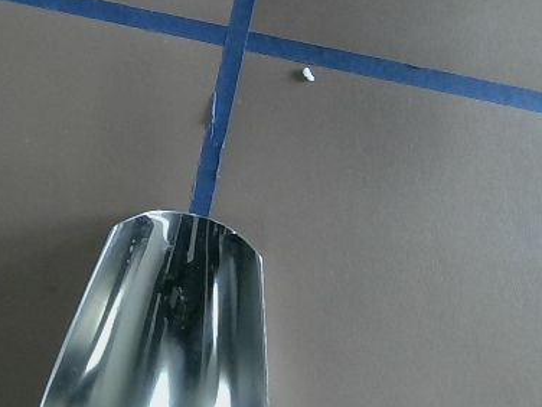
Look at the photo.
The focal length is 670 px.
**Calculate the distance from the point at (342,362) to the point at (190,279). Measure in centimetres.**
8.6 cm.

**the depth at the point at (425,199)? Measure in centimetres.**
33.7 cm.

**What's the range from the camera to the point at (525,401)? Measure in centimetres.**
34.2 cm.

